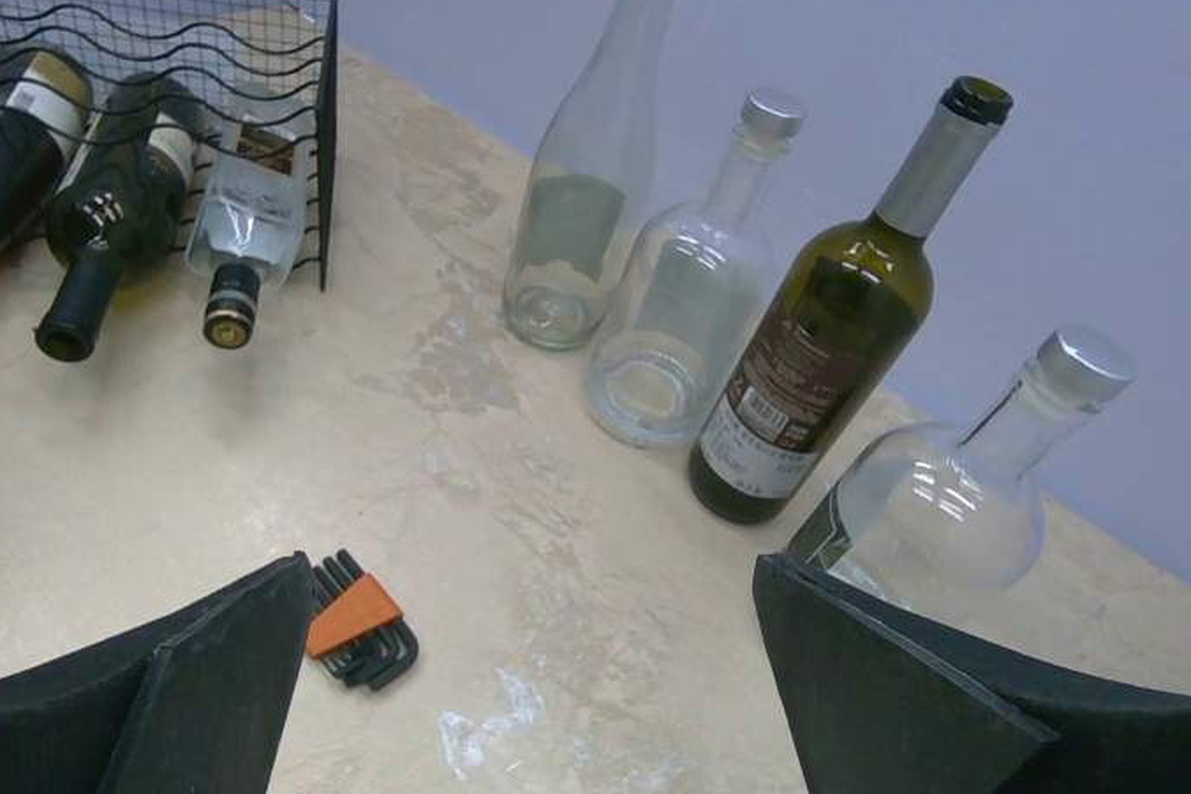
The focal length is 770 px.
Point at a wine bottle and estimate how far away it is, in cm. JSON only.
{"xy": [851, 305], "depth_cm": 38.4}
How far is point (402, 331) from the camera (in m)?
0.568
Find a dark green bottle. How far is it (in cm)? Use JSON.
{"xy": [118, 199], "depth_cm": 48.8}
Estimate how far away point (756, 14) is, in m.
0.595
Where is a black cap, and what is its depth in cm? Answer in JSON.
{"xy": [975, 97], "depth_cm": 32.4}
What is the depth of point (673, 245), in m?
0.463
